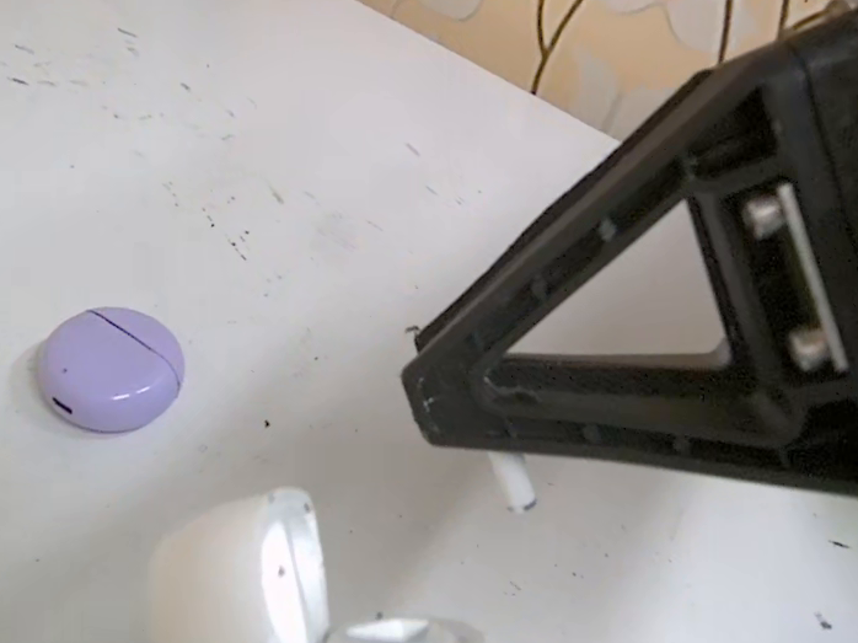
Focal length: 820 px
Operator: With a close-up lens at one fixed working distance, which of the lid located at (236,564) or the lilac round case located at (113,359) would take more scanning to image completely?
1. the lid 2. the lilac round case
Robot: 2
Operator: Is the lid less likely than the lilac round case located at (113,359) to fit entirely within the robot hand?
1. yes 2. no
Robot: 2
